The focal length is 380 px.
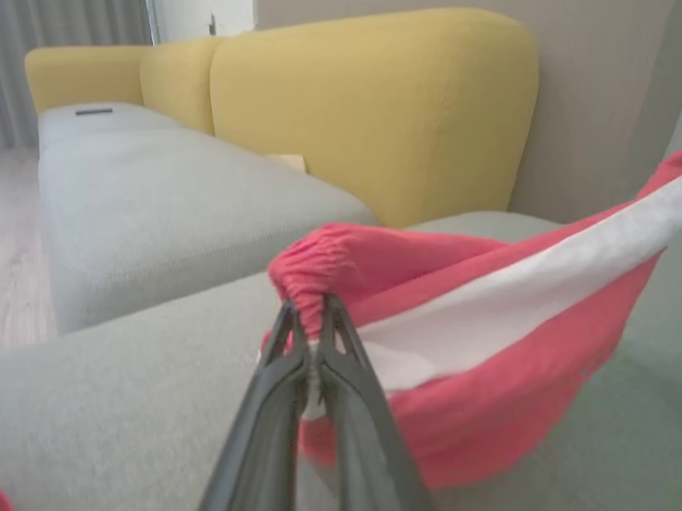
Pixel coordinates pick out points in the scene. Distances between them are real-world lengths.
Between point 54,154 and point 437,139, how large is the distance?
3.444ft

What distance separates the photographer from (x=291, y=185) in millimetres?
779

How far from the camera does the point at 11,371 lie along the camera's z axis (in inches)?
10.61

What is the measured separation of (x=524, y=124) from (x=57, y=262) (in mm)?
886

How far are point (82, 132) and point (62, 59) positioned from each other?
136.2 centimetres

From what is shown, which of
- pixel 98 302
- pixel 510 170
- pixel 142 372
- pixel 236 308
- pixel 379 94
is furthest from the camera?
pixel 510 170

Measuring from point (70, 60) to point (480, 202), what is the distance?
99.24 inches

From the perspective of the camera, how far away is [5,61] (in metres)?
2.54

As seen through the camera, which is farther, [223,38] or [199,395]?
[223,38]

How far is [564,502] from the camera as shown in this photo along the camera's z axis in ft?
0.66

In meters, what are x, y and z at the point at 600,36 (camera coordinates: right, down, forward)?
(0.466, -0.394, 0.716)

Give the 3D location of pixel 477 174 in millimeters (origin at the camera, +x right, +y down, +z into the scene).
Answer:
(265, -158, 770)

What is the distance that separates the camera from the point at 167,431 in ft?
0.72

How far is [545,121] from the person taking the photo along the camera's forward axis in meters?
0.82

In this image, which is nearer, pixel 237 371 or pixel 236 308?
pixel 237 371

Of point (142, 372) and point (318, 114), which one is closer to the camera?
point (142, 372)

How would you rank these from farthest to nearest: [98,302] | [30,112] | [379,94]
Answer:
1. [30,112]
2. [379,94]
3. [98,302]

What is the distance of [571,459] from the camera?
0.22 m

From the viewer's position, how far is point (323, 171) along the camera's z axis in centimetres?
94.5

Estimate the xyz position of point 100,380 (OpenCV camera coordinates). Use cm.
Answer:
(-17.4, 9.0, 25.7)

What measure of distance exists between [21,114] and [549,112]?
3.50 meters

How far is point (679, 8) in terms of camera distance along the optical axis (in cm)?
64.5

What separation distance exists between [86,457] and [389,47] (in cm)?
76.2
